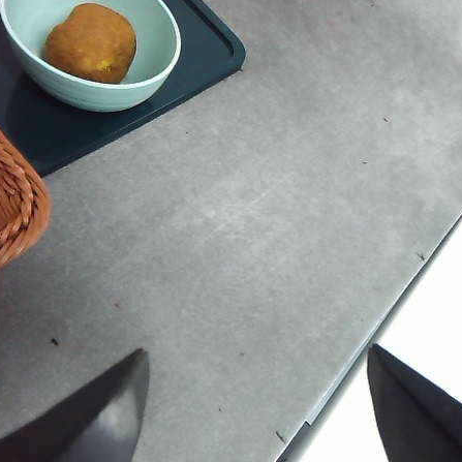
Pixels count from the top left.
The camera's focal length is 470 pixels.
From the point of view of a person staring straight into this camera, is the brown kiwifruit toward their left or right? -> right
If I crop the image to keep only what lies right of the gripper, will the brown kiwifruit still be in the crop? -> no
